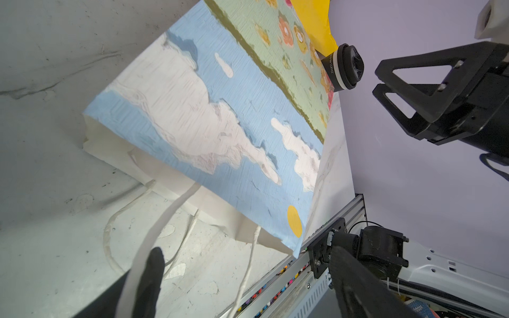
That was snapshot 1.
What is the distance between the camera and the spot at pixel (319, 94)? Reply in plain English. The range from the camera to the spot at pixel (319, 94) is 268 millimetres.
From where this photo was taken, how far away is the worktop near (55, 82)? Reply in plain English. The estimated depth of the worktop near (55, 82) from the camera is 161 millimetres.
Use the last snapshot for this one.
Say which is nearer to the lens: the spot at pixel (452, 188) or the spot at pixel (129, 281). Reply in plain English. Checking the spot at pixel (452, 188) against the spot at pixel (129, 281), the one with less depth is the spot at pixel (129, 281).
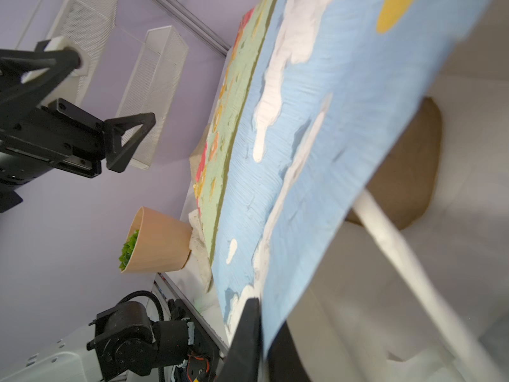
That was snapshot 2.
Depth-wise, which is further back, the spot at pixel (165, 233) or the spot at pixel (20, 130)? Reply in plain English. Checking the spot at pixel (165, 233) against the spot at pixel (20, 130), the farther from the camera turns out to be the spot at pixel (165, 233).
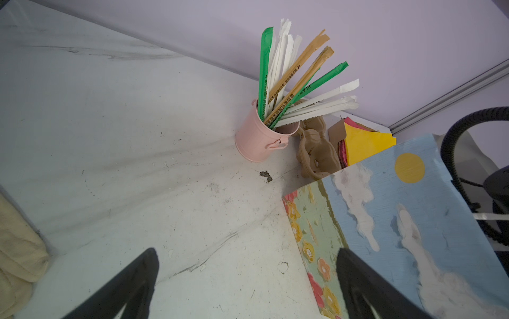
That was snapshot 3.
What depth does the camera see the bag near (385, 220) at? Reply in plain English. Relative to the camera, the bag near (385, 220) sits at a depth of 215 millimetres.
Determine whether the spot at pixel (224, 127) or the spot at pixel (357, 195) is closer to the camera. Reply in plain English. Looking at the spot at pixel (224, 127) and the spot at pixel (357, 195), the camera sits closer to the spot at pixel (357, 195).
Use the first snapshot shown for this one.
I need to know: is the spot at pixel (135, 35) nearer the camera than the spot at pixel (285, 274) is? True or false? true
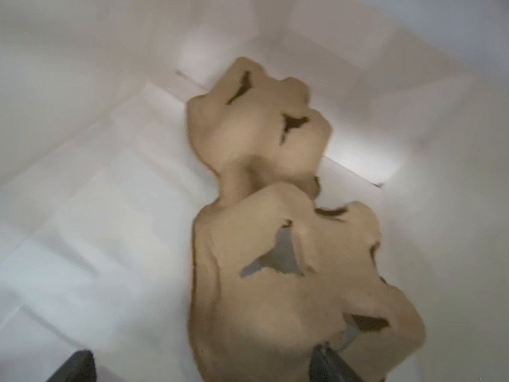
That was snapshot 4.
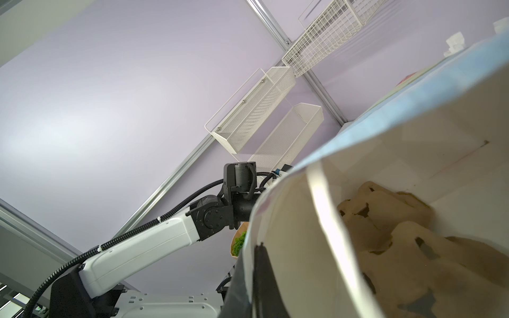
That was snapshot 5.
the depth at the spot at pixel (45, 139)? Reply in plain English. The depth of the spot at pixel (45, 139) is 524 millimetres.
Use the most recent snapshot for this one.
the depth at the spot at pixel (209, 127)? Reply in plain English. The distance between the lens and the spot at pixel (209, 127) is 668 millimetres.
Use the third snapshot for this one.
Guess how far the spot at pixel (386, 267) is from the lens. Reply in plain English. The estimated depth of the spot at pixel (386, 267) from the camera is 218 millimetres.
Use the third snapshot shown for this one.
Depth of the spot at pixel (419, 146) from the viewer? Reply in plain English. Looking through the camera, the spot at pixel (419, 146) is about 184 millimetres away.
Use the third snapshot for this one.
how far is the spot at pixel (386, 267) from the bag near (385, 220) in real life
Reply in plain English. The distance separating the bag near (385, 220) and the spot at pixel (386, 267) is roughly 53 millimetres.
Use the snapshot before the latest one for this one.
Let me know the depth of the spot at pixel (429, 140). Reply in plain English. As far as I can tell, the spot at pixel (429, 140) is 300 millimetres from the camera.
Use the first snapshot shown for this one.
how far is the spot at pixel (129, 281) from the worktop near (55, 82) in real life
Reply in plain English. Measured in 3D, the distance from the worktop near (55, 82) to the spot at pixel (129, 281) is 191 millimetres.
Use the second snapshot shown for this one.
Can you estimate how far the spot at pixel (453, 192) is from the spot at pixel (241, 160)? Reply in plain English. The distance of the spot at pixel (241, 160) from the spot at pixel (453, 192) is about 168 millimetres.
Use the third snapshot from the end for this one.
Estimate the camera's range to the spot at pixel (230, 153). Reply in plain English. The spot at pixel (230, 153) is at a depth of 391 millimetres.
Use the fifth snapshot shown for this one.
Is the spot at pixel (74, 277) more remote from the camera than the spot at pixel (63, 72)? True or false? false
